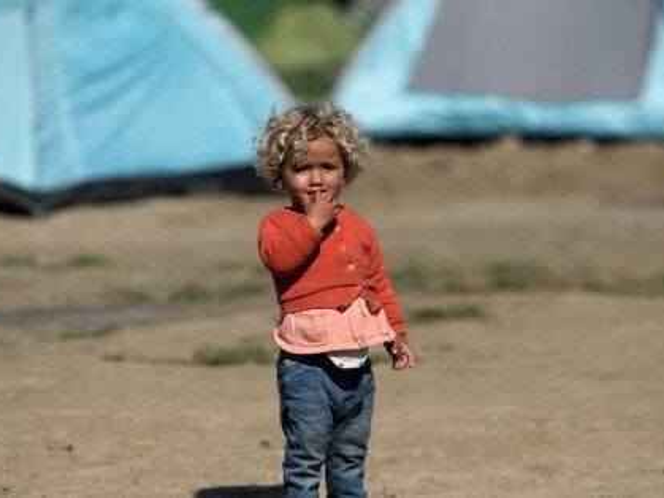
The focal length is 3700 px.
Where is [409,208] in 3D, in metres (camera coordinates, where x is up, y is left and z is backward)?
(0.32, -0.61, -29.19)

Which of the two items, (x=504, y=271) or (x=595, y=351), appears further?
(x=504, y=271)

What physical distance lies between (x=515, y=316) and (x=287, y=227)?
963 cm

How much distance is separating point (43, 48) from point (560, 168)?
6.20m

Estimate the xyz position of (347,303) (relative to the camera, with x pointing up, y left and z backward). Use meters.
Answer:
(-0.14, -0.04, -9.80)

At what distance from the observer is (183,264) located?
76.7 feet

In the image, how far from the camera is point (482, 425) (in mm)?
13603

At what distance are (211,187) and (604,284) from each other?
922cm

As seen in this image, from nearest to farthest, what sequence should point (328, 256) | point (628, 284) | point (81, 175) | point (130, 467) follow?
point (328, 256) < point (130, 467) < point (628, 284) < point (81, 175)

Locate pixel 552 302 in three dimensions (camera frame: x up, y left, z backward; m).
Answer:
(-0.28, -1.18, -19.80)

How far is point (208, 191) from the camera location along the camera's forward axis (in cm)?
2986

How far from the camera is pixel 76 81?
27683 mm

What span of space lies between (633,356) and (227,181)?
526 inches

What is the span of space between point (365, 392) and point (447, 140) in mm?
24585

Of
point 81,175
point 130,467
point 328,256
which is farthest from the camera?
point 81,175

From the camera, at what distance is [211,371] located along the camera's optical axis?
15.7 meters

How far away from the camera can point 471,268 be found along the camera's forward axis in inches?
888

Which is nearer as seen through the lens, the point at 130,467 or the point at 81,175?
the point at 130,467

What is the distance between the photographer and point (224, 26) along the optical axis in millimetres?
29623

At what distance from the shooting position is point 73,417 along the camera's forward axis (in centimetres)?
1342

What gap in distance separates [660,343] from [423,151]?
1682 centimetres

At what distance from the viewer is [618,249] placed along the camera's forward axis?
24301 millimetres

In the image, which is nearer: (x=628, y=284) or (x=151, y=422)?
(x=151, y=422)
